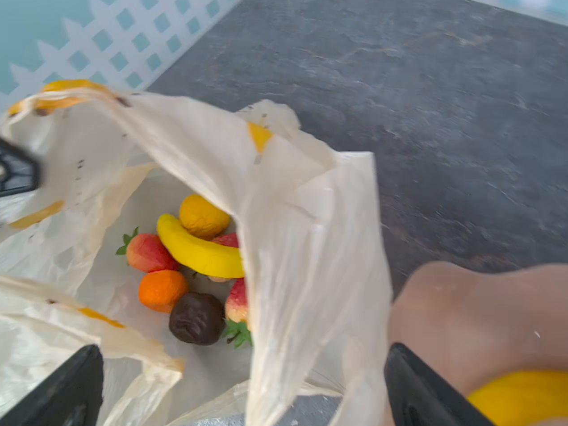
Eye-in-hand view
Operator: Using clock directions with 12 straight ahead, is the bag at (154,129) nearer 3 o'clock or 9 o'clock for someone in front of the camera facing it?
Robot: 3 o'clock
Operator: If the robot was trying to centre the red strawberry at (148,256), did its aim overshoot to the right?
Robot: yes
